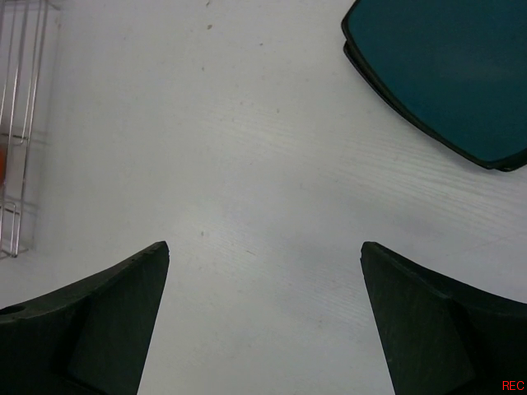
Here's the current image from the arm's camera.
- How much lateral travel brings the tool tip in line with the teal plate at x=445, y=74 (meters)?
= right 0.14
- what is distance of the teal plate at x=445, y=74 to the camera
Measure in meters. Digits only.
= 0.25
